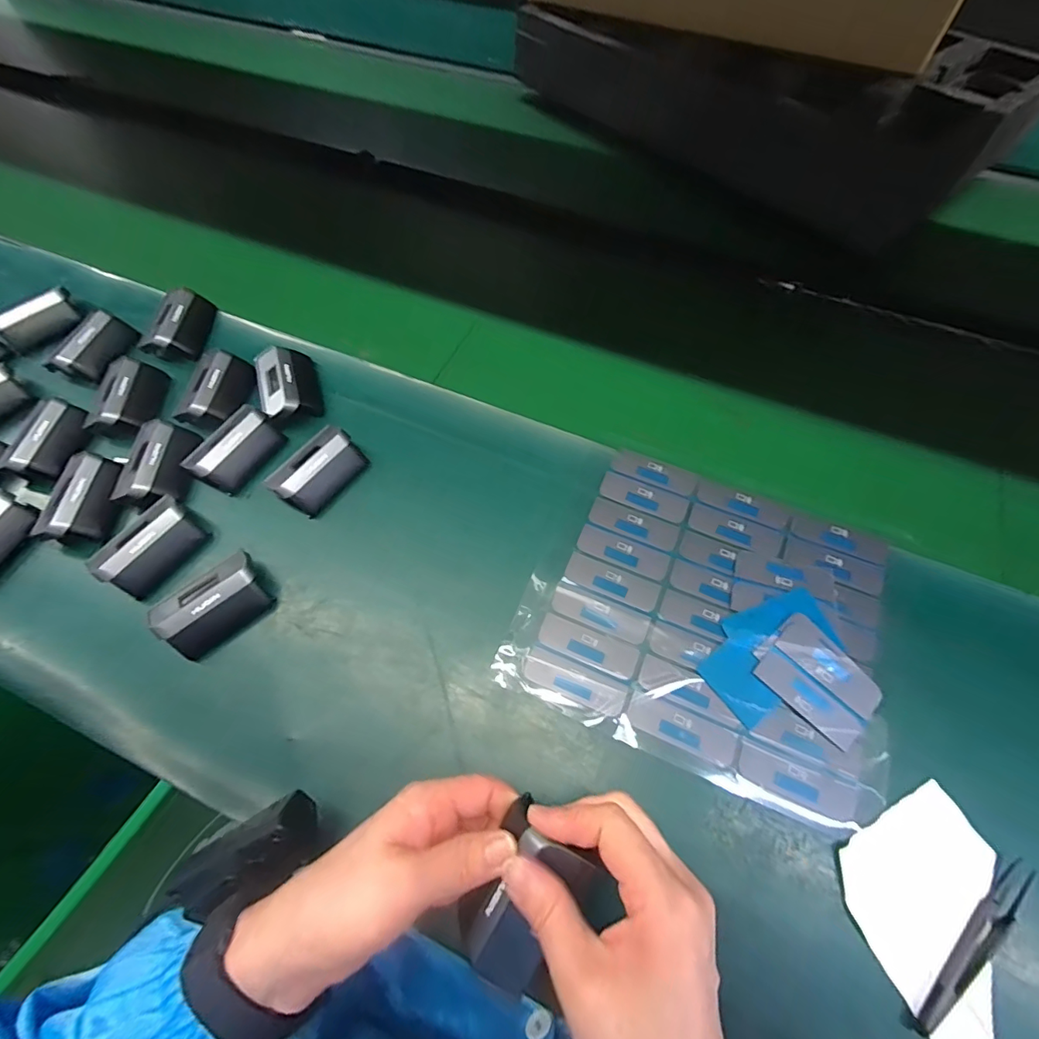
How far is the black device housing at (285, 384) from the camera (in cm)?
43.6
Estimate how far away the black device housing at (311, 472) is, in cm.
40.1
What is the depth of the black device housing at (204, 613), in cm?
34.9
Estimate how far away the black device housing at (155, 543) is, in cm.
37.0
